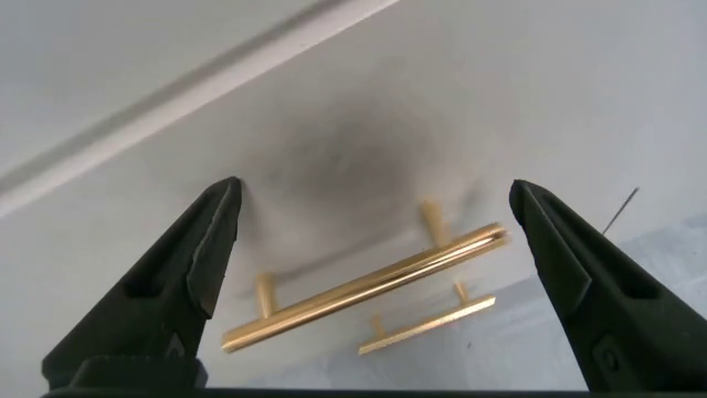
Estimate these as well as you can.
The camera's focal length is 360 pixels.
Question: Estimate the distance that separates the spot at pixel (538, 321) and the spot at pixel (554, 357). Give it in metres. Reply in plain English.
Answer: That's roughly 0.054 m.

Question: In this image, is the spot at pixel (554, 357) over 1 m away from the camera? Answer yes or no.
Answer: no

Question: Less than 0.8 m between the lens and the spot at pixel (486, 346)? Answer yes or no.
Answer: yes

